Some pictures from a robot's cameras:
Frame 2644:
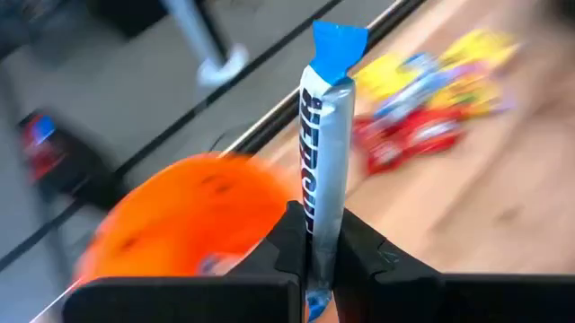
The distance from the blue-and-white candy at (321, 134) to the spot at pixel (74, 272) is 1.682 meters.
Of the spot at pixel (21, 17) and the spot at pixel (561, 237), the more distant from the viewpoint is the spot at pixel (21, 17).
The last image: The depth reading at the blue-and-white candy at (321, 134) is 0.071 meters.
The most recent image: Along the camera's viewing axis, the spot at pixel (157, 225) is 0.278 meters out.
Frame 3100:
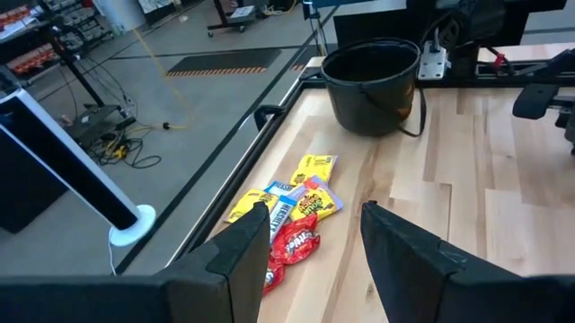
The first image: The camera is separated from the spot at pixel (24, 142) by 1.228 meters.
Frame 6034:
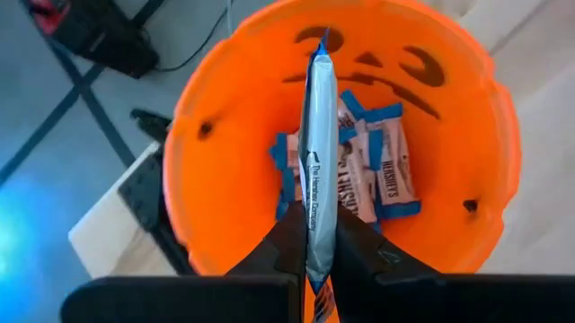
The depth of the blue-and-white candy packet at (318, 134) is 0.090 meters.
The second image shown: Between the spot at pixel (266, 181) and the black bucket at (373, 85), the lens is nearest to the black bucket at (373, 85).
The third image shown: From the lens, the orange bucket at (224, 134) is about 0.210 meters away.
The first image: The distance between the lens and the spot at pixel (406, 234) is 0.313 meters.
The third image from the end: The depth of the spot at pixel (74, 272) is 1.324 meters.
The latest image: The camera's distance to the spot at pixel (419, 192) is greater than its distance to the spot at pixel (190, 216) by 0.064 meters.
